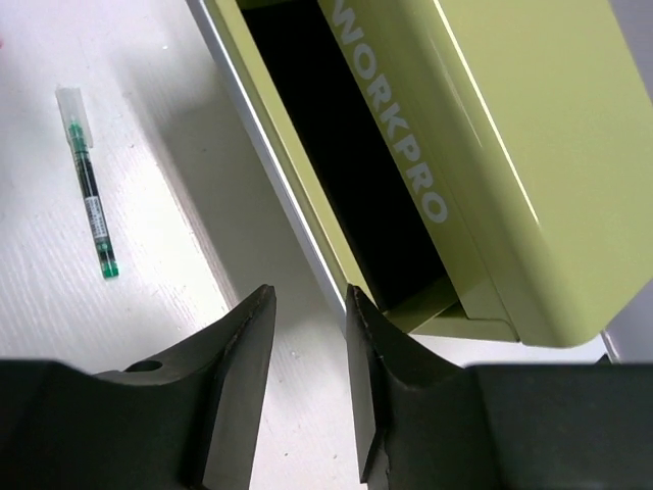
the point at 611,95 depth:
21.5 centimeters.
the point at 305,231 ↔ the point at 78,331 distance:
18.7 centimeters.
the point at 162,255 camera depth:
30.4 centimeters.
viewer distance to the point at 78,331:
27.5 centimeters.
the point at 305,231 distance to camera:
20.8 centimeters.
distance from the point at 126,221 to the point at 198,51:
15.8 centimeters.
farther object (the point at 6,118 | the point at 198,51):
The point at 198,51.
